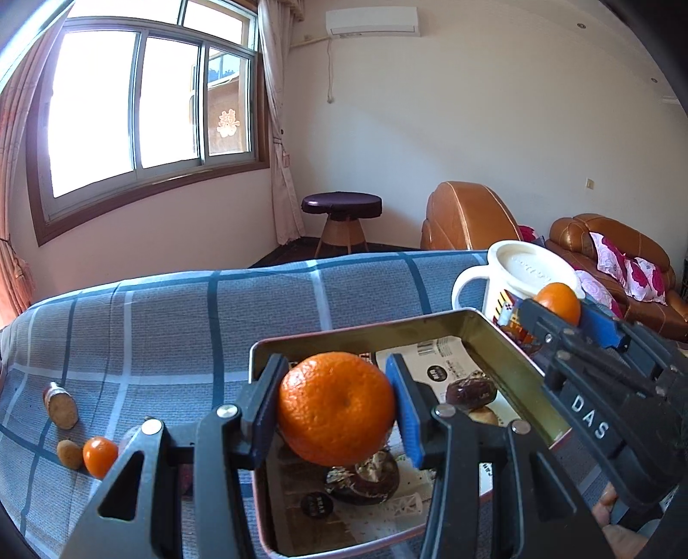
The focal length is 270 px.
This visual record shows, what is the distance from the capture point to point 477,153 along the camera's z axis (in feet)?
5.740

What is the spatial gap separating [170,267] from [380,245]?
1.784m

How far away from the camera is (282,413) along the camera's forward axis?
87 mm

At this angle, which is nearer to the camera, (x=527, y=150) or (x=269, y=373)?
(x=269, y=373)

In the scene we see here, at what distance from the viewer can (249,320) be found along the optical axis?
9.19 inches

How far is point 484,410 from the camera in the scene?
151 millimetres

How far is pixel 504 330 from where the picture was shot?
0.200 metres

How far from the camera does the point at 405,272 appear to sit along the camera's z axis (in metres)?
0.272

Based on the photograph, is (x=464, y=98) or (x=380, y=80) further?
(x=380, y=80)

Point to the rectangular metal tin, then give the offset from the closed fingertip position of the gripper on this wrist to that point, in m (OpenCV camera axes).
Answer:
(508, 348), offset (0.143, 0.010, 0.051)

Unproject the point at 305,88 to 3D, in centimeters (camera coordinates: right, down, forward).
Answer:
(-27.4, -185.2, 182.9)

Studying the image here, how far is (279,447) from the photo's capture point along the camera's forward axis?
0.153m

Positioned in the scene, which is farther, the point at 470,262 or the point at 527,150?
the point at 527,150

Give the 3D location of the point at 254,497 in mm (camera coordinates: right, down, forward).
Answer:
(-37, 92, 88)

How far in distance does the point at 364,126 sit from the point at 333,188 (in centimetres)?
64.1

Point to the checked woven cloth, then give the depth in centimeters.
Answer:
(172, 327), 22.1 centimeters

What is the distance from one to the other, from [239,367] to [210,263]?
1.556m

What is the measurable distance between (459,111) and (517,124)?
544 mm

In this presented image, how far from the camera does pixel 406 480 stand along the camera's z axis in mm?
132
